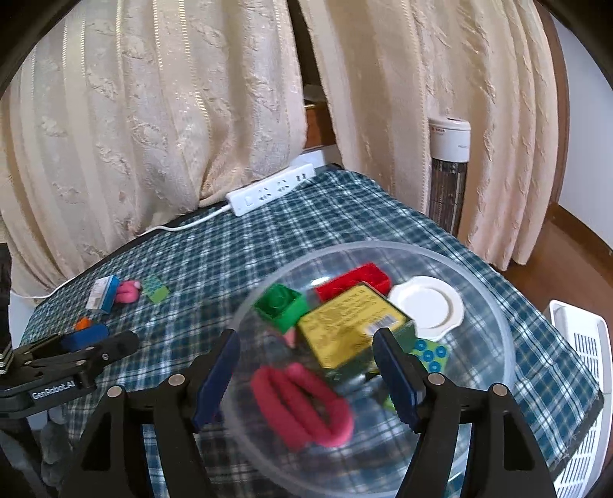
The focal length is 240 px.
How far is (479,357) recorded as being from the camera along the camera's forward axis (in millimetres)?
146

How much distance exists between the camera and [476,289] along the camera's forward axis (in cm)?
16.4

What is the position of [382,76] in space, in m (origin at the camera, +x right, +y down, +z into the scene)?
(0.149, -0.385, 0.337)

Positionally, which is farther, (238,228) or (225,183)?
(225,183)

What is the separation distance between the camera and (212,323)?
23.9 centimetres

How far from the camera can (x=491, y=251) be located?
36.82 inches

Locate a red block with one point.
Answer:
(354, 282)

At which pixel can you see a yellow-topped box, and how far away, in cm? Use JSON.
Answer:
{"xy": [351, 326], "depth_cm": 15.1}

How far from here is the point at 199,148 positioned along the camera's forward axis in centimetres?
39.0

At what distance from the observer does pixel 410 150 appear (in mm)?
419

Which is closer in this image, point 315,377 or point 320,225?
point 315,377

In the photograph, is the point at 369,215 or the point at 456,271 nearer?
the point at 456,271

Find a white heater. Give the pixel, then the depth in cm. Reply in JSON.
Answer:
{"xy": [448, 169], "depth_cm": 45.4}

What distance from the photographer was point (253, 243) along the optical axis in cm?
34.0

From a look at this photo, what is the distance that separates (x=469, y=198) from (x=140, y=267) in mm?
958

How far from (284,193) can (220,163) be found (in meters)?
0.17

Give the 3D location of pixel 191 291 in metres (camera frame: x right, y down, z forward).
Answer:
(-0.156, 0.029, 0.289)

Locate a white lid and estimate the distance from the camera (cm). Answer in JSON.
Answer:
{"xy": [427, 307], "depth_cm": 17.7}

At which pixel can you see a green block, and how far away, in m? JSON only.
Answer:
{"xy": [281, 307], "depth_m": 0.182}

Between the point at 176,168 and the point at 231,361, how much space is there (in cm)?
42.6

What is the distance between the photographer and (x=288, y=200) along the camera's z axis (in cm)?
42.4

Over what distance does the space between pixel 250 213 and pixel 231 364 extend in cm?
37.1

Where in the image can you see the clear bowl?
[494, 307]
